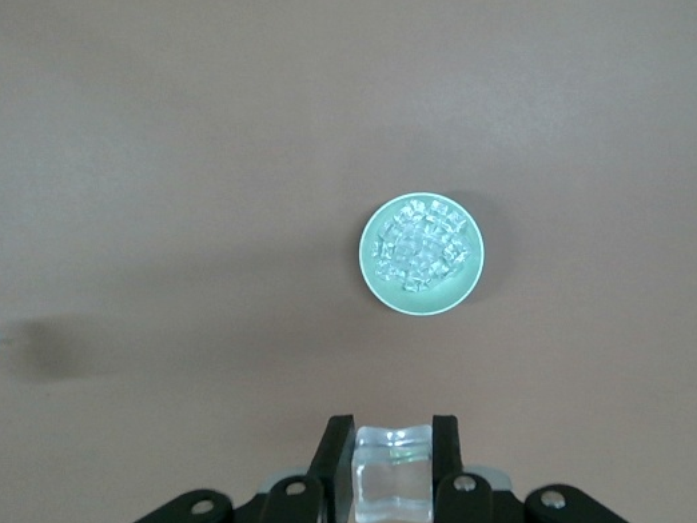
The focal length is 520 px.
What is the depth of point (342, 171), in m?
0.597
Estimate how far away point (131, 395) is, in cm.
64.3
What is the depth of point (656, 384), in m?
0.642
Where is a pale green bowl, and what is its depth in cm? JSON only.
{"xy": [439, 299], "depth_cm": 58.3}
